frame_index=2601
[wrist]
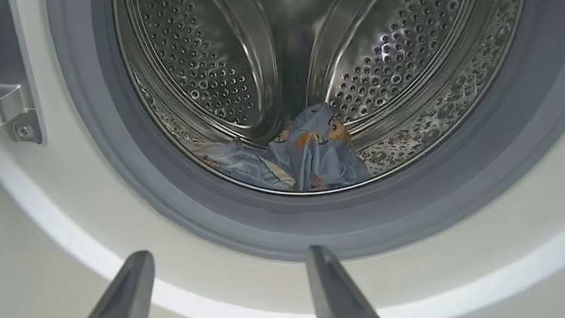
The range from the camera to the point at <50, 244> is 12 in.
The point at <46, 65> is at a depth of 10 in.
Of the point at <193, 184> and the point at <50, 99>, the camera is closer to the point at <50, 99>.
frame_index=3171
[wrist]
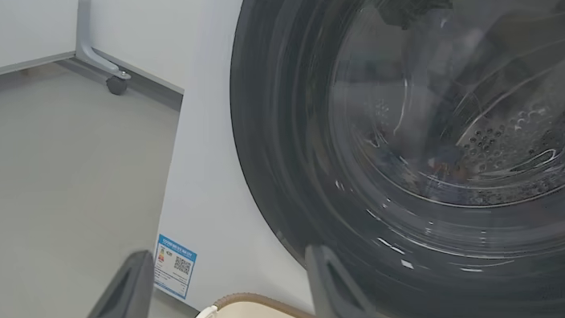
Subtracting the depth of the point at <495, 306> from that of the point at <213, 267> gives 5 in.
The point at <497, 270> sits 16 in from the camera.
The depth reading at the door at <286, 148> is 17 in.
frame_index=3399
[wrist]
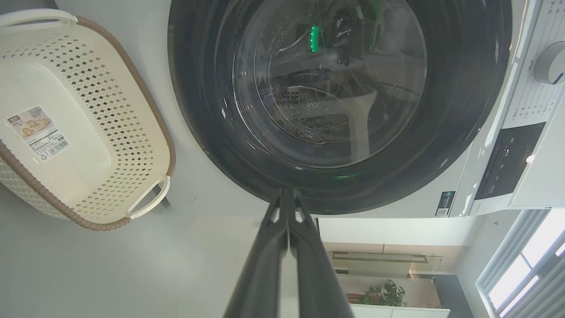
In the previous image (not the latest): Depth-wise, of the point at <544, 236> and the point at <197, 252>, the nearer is the point at <544, 236>.
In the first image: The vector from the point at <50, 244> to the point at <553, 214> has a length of 16 in.
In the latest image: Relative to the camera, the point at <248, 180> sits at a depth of 17 in.
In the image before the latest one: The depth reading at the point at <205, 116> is 19 in.
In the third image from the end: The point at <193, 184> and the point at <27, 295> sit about 8 in from each other.
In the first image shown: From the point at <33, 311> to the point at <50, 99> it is 9 in.
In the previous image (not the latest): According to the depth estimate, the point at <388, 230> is 18 in from the camera.
